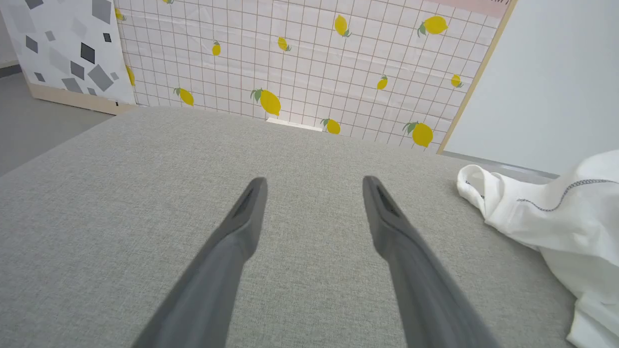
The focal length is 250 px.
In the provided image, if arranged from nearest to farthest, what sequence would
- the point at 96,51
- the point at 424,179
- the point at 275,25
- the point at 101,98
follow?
1. the point at 424,179
2. the point at 275,25
3. the point at 96,51
4. the point at 101,98

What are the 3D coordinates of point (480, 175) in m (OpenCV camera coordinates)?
(0.221, 0.001, 0.316)

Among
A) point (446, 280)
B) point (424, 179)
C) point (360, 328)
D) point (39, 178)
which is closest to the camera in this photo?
point (446, 280)

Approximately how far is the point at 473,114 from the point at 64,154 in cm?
125.5

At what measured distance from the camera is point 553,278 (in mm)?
234

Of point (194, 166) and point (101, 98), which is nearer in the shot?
point (194, 166)

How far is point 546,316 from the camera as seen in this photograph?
0.20m

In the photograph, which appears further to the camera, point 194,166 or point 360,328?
point 194,166

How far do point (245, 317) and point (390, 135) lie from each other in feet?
2.92

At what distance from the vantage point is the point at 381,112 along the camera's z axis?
0.90 metres

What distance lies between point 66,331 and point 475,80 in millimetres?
1048

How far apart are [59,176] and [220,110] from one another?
2.532ft

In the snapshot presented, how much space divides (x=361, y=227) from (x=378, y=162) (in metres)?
0.14

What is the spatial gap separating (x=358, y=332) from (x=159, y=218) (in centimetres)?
19.2

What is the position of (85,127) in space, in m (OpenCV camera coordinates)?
(-0.901, -0.185, 0.937)

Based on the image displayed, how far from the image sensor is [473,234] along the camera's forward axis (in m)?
0.27

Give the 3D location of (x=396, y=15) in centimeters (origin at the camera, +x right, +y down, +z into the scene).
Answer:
(26.5, -48.4, 72.8)

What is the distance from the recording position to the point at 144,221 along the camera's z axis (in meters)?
0.21

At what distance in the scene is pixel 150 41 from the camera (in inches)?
33.31

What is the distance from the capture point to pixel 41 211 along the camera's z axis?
208mm

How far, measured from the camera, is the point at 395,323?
7.11 inches

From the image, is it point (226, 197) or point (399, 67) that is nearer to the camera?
point (226, 197)

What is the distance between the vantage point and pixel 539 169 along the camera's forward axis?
1108 mm
